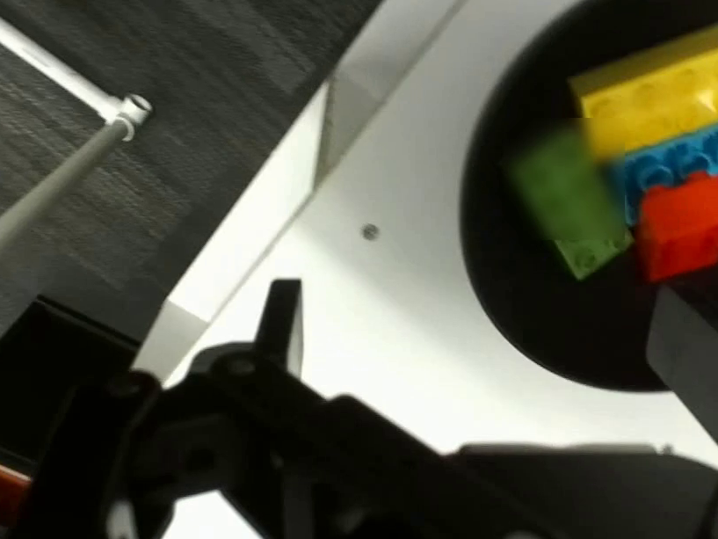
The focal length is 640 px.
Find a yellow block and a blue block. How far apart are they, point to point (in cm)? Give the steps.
Yellow block: at (670, 94), depth ≈ 24.9 cm
Blue block: at (707, 155), depth ≈ 26.2 cm
Gap across the image ≈ 3.0 cm
Depth gap = 26.2 - 24.9 = 1.3 cm
Distance = √(gap across the image² + depth gap²) = √(3.0² + 1.3²) = 3.3 cm
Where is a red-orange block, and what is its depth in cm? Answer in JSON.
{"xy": [691, 226], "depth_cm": 25.6}
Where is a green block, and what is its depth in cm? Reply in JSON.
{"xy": [586, 252], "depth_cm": 28.7}
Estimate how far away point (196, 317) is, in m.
0.719
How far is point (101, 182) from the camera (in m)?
1.189
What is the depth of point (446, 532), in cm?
7.0
